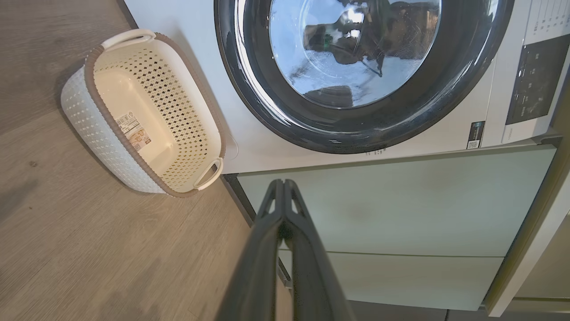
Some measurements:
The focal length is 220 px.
For the log: distance between the spot at [282, 46] and the spot at [392, 262] (inches)? Number only.
Answer: 31.6
Tell me the distance from the camera to the spot at [71, 179]. I need it in inches. Number only.
Answer: 14.6
Distance between the spot at [436, 139] and the spot at [59, 88] please
I need it in inches. Number only.
Answer: 29.5
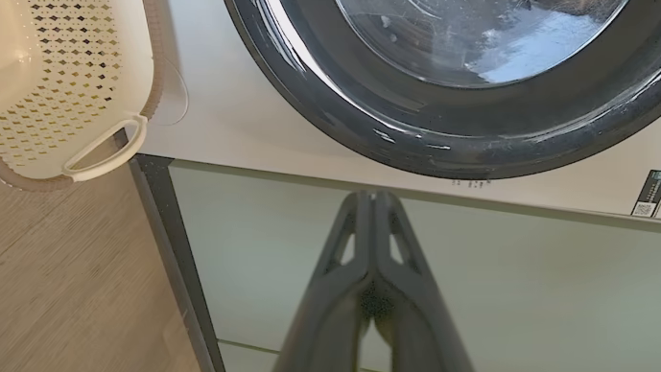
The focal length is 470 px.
For the log: distance between the spot at [387, 99] and the spot at [491, 360] (inches)? Number only.
Answer: 19.5
Tell me the distance from the camera to the spot at [92, 43]. I need it in inches. Number only.
Answer: 20.8
Distance between the spot at [92, 43] and the spot at [657, 337] please
I need it in inches. Number only.
Answer: 31.8
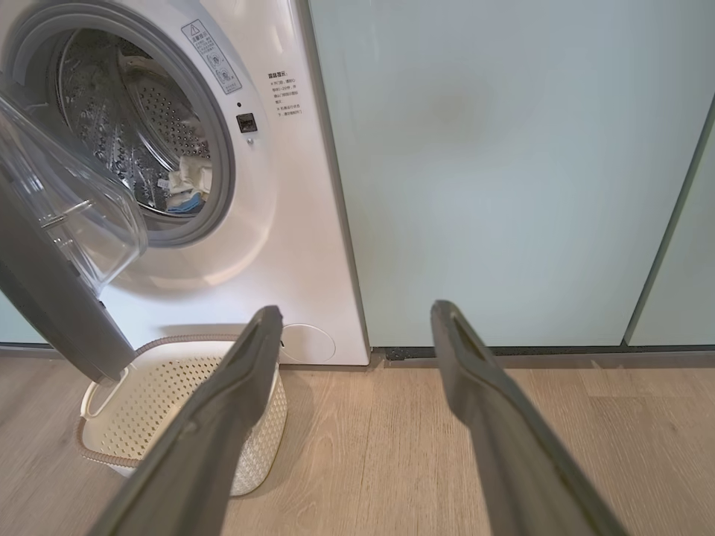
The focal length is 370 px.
For the log: distance between the spot at [457, 446] and the spot at [514, 323] (inches)? Number only.
Answer: 8.5
Tell me the distance from the camera to the spot at [229, 59]. I need it in inches. Number only.
Answer: 16.4
Distance between the spot at [532, 304] and the spot at [481, 81] please
I need it in inches. Number only.
Answer: 13.1
